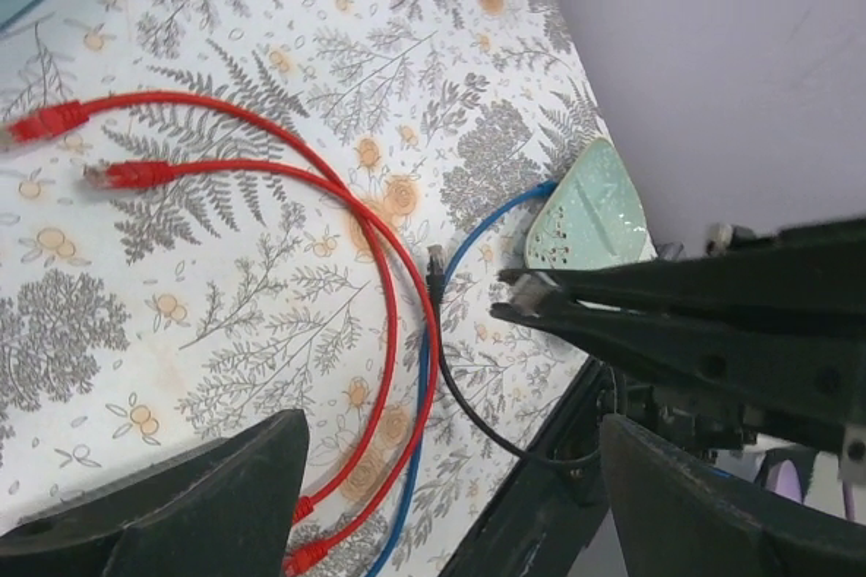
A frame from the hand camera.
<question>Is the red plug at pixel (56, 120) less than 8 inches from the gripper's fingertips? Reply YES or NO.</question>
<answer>NO</answer>
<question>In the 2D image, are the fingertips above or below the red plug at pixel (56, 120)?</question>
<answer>below</answer>
